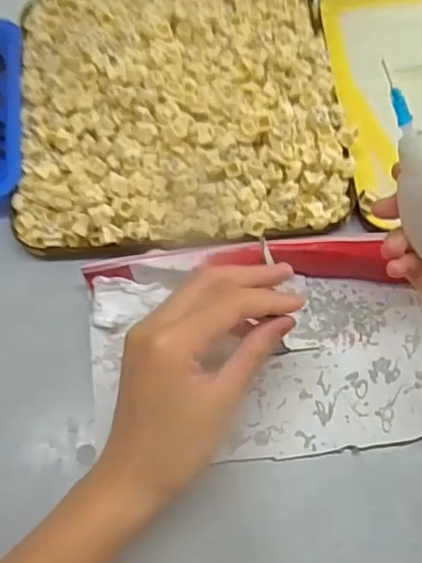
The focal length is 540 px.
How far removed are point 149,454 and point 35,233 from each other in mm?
189

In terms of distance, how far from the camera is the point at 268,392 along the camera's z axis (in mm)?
328

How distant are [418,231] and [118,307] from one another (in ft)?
0.609

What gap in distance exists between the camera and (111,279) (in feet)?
1.157

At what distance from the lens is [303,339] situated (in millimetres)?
344

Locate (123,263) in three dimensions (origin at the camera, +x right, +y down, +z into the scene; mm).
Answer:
(-57, -11, 350)

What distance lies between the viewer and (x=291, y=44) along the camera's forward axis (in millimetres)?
442

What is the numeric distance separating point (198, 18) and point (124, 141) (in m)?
0.127

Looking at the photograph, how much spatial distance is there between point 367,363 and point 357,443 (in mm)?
52

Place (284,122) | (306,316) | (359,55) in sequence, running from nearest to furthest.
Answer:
(306,316), (284,122), (359,55)

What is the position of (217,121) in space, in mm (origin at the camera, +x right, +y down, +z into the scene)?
(5, -113, 396)

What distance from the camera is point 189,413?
253 mm

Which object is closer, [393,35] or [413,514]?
[413,514]

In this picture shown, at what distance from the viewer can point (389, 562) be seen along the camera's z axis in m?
0.294

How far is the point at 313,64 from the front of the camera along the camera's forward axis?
421 millimetres

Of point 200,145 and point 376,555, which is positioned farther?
point 200,145

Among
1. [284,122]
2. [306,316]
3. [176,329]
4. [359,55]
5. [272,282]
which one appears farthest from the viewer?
[359,55]

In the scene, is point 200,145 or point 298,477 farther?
point 200,145

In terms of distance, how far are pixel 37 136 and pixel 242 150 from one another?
0.146 meters

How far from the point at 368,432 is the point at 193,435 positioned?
0.122 meters

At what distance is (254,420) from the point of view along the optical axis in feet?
1.053

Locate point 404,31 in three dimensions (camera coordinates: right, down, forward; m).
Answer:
(0.158, -0.202, 0.461)

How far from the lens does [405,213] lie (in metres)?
0.285
